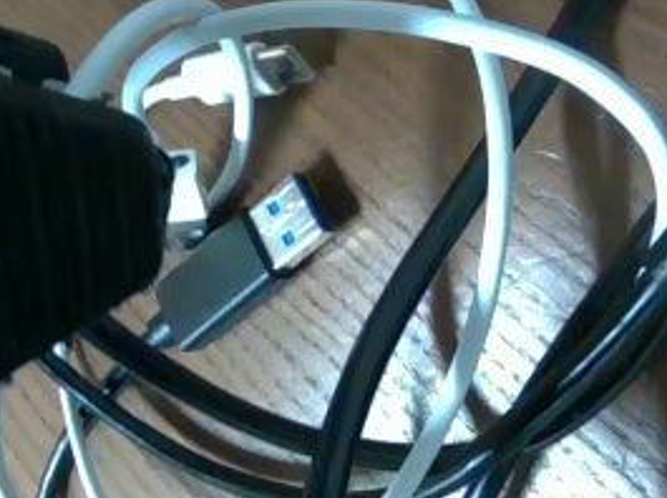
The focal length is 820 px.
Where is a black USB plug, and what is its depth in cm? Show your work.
Location: (270, 237)
Opposite edges: (211, 234), (265, 293)
Apparent size = √((265 − 211)² + (293 − 234)²) = 80 px
True size ≈ 1.4 cm
Depth = focal length × true size ÷ apparent size = 820 × 1.4 ÷ 80 = 14.3 cm
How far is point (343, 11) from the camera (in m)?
0.110
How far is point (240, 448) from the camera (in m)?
0.154
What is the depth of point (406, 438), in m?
0.134
